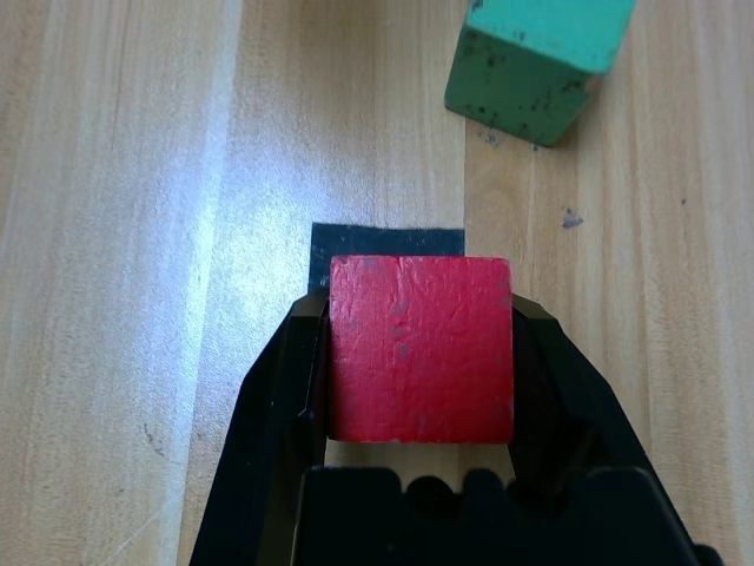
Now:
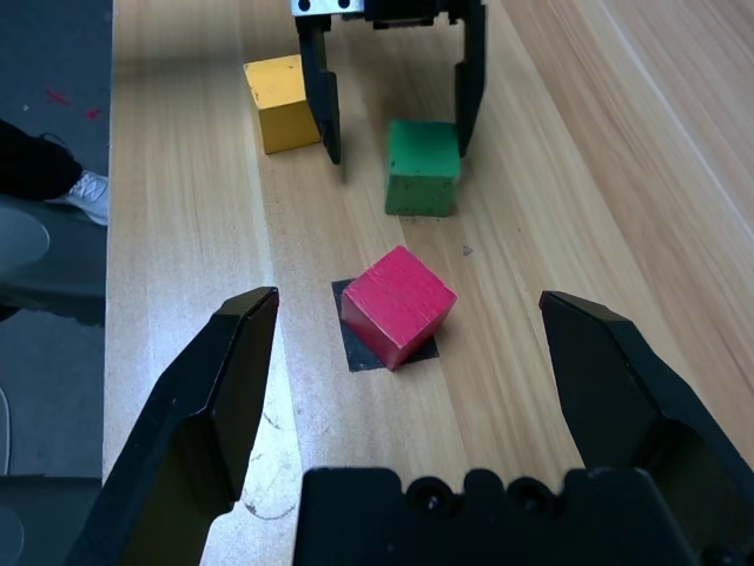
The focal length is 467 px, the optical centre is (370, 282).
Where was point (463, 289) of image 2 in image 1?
[542, 291]
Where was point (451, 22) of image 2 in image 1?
out of view
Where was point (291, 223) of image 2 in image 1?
[274, 99]
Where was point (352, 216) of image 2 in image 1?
[384, 107]
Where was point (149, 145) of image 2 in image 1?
out of view
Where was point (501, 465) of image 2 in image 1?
out of view
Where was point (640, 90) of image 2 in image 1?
out of view
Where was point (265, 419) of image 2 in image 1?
[141, 434]
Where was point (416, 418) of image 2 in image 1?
hidden
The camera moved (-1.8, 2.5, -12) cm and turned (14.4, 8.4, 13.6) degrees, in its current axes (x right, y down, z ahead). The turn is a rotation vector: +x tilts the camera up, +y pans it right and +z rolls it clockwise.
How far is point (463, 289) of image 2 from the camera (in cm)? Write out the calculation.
In image 1: (542, 291)
Lens distortion: small
Without the rotation = (542, 291) rotated by (-14.4, -8.4, -13.6) degrees = (483, 375)
Parallax in y = 375 - 289 = 86 px
Pixels from centre = 375 - 282 = 93 px
Depth = (focal length * move down - pixels from centre * move ahead) / parallax = (467 * 2.5 - 93 * (-12)) / 86 = (1167.5 - (-1116)) / 86 = 2283.5 / 86 = 26.6 cm
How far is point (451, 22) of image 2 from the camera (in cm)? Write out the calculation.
In image 1: out of view, so can't triangulate
Depth by eye ~ 26.3 cm
